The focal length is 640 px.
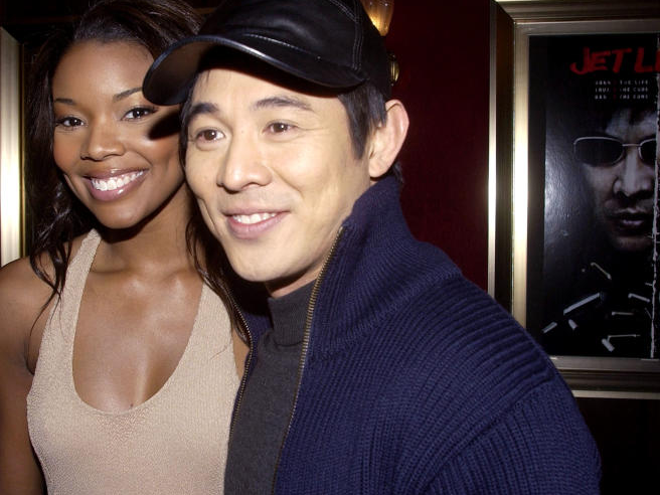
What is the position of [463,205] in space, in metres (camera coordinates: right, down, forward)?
(0.59, -0.19, 2.86)

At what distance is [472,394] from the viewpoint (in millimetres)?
768

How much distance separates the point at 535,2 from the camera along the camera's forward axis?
2.72m

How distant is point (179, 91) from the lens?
1104mm

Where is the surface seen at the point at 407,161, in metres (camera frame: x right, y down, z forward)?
(0.35, -0.38, 2.88)

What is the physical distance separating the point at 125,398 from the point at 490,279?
5.84 feet

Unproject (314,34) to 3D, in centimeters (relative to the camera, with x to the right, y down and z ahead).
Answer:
(-2, -31, 94)

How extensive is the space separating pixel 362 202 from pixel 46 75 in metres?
1.02

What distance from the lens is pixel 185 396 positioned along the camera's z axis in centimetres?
143

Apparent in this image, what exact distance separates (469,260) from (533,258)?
276 mm

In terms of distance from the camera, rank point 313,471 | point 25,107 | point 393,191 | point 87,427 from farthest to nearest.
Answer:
point 25,107
point 87,427
point 393,191
point 313,471

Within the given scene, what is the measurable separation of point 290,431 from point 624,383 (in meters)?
2.26

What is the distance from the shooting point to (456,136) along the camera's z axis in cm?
285

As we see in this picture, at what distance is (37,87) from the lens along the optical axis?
5.33 feet

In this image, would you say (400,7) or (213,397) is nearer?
(213,397)

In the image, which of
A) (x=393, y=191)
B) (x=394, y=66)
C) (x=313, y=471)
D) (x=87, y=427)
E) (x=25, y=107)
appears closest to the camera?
(x=313, y=471)

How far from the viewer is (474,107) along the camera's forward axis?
2830 millimetres

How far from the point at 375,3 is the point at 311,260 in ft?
6.36

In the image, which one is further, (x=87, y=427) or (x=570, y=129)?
(x=570, y=129)

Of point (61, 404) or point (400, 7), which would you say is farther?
point (400, 7)

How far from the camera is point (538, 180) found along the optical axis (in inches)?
109

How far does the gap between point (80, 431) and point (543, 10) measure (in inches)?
94.7

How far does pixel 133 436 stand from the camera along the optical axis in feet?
4.63
